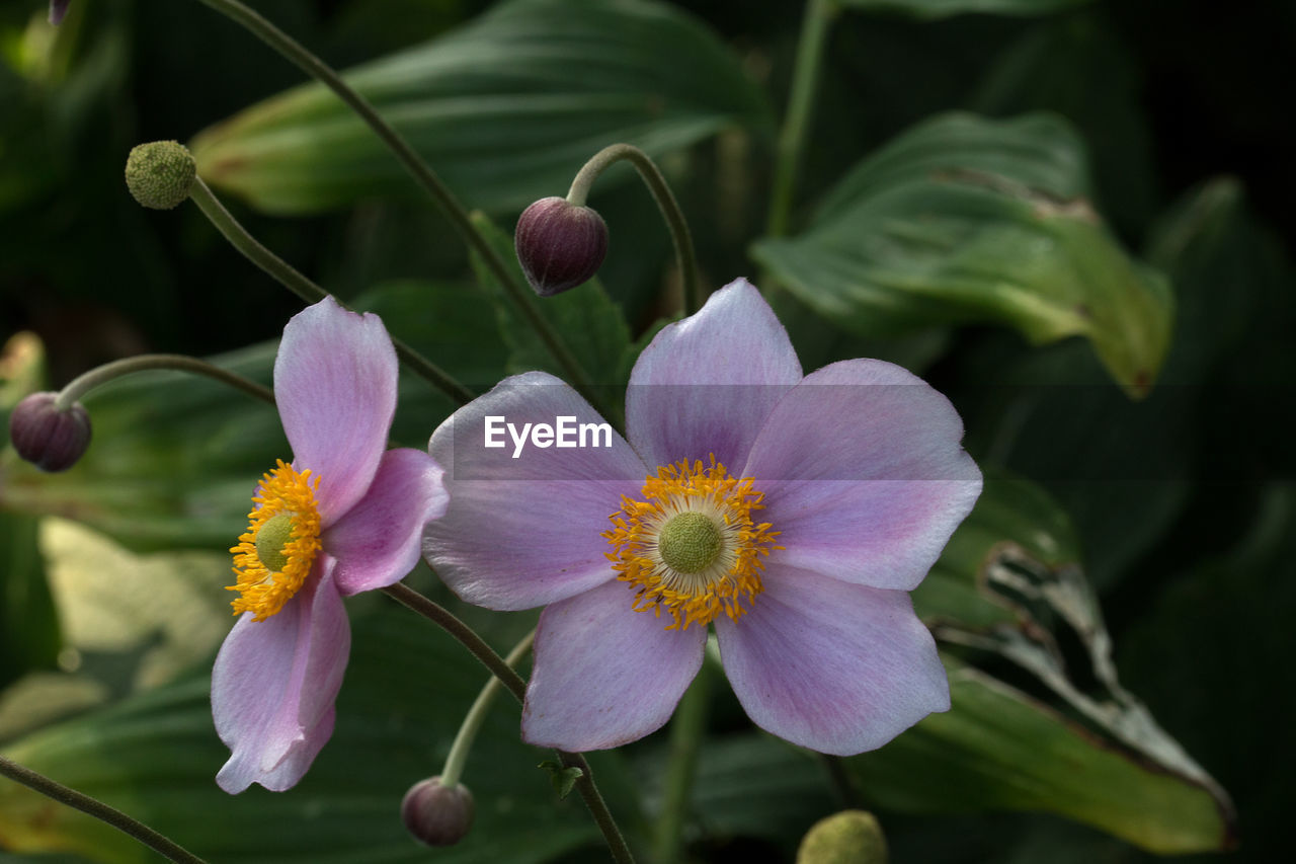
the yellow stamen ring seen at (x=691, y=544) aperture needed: 2 cm
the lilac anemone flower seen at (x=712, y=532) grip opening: 6 cm
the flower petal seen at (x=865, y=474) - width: 3 cm
